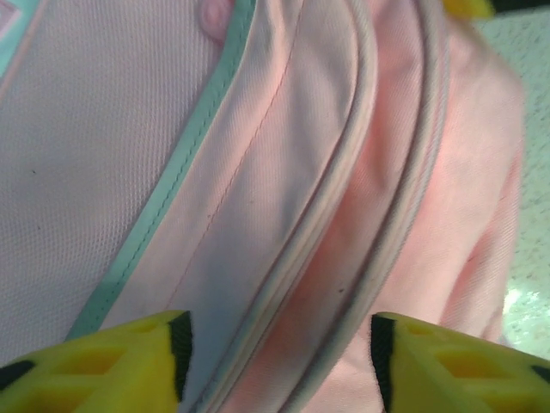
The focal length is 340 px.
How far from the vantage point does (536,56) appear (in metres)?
0.239

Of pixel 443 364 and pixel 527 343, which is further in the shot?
pixel 527 343

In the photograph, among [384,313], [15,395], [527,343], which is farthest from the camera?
[527,343]

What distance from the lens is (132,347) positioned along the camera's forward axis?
0.069 m

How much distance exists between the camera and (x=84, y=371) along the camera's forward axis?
7.0cm

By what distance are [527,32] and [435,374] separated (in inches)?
11.28

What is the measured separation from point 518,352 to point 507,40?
26.1 centimetres

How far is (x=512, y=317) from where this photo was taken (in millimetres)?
210

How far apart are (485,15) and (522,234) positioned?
0.167m

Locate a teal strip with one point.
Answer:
(160, 214)

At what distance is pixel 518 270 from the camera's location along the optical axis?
0.705 feet

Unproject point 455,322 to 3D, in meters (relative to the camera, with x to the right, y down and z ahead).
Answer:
(0.070, 0.045, 0.128)

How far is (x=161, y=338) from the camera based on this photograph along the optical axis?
77mm

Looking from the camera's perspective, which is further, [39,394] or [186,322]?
[186,322]

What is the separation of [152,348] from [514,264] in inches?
9.15

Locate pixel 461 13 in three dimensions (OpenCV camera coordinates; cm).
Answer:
(6.3, -6.5, 11.1)

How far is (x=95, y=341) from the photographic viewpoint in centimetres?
7.2

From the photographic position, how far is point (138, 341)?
0.072m
